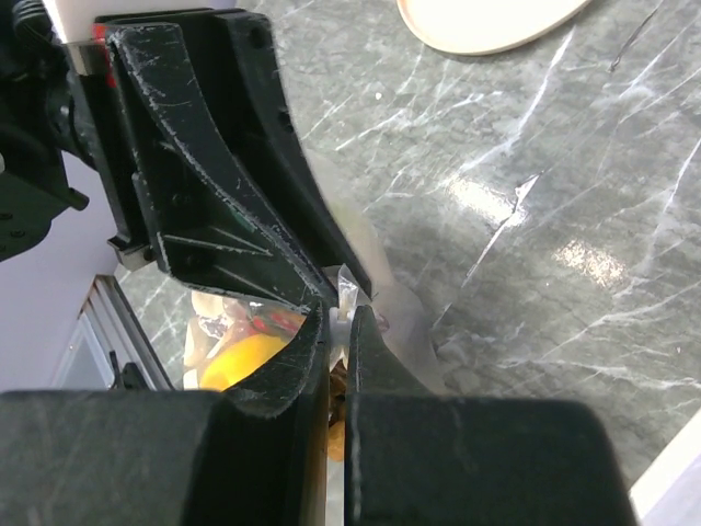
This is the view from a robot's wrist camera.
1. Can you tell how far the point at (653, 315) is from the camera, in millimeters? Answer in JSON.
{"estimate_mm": 260}
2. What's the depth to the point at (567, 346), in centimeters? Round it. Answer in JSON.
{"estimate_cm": 29}
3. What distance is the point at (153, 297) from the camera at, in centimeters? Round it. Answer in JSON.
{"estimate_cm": 61}
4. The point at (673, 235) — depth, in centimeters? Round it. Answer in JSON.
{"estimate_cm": 26}
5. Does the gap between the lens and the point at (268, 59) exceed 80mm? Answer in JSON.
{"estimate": true}
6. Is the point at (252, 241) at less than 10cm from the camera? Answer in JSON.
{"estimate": false}
